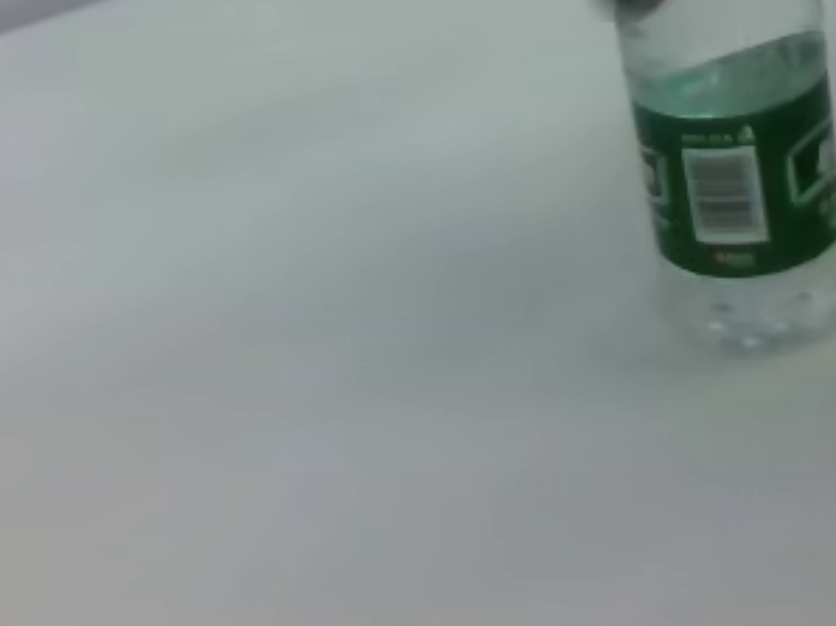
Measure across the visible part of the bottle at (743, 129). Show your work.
Physical size ~ 5.6 cm
Opposite edges: (640, 146), (831, 115)
Apparent size = sqrt((831 - 640)**2 + (146 - 115)**2) = 193 px
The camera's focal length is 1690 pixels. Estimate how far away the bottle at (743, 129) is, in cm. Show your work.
Depth = focal length * physical size / apparent size = 1690 * 5.6 / 193 = 49.0 cm
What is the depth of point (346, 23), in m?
0.83
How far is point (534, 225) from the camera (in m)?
0.61
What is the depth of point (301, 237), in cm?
63.5
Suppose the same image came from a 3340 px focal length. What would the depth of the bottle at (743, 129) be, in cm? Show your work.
Depth = focal length * physical size / apparent size = 3340 * 5.6 / 193 = 96.9 cm
